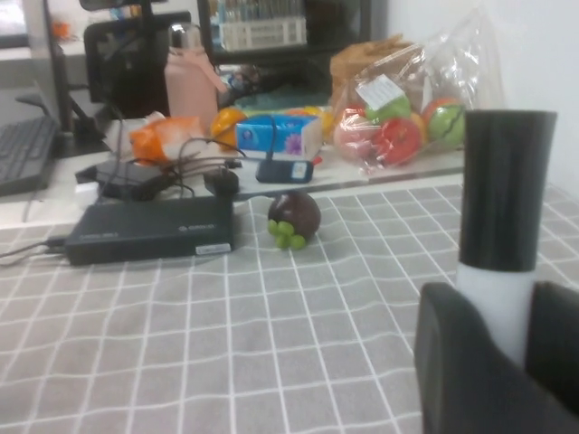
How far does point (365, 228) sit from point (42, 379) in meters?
0.36

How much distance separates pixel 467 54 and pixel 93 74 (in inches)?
35.13

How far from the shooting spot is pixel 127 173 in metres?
0.74

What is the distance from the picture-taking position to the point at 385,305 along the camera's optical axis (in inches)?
18.69

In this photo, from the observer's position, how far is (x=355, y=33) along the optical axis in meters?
1.35

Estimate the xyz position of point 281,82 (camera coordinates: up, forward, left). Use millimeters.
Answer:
(410, 1592, 1)

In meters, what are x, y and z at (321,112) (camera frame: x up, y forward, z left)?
(0.179, 0.880, -0.063)

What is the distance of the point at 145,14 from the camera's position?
134.5cm

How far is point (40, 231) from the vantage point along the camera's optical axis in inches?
25.56

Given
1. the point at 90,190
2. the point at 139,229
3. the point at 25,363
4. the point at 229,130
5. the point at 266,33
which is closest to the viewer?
the point at 25,363

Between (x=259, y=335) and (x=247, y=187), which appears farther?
(x=247, y=187)

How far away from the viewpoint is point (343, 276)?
0.52 metres

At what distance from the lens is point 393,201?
677mm

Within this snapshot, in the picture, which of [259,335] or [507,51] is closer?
[259,335]

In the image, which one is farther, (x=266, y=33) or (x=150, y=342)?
(x=266, y=33)

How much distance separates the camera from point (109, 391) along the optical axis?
1.301 feet

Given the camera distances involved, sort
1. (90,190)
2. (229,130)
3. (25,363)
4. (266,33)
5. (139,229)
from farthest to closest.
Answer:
(266,33) > (229,130) > (90,190) > (139,229) > (25,363)

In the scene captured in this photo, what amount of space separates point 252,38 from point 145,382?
1.14 metres

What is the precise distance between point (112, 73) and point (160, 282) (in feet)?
3.17

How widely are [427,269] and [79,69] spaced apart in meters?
1.14

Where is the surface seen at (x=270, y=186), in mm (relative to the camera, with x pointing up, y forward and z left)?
(50, 739, 15)

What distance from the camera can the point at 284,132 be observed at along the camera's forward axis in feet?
2.61

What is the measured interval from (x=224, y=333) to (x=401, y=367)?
0.14 metres
